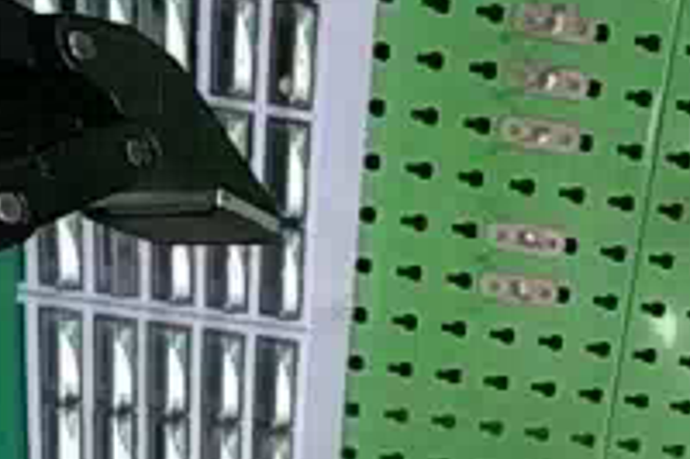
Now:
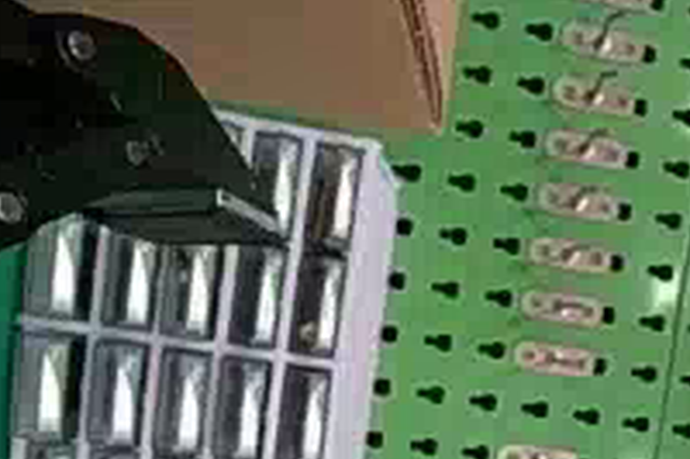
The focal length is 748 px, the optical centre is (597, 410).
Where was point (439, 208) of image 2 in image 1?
out of view
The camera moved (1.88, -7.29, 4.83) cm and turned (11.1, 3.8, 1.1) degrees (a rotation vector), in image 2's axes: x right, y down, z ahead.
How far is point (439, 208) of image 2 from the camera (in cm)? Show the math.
Match in image 1: out of view, so can't triangulate
Depth by eye: about 72.1 cm
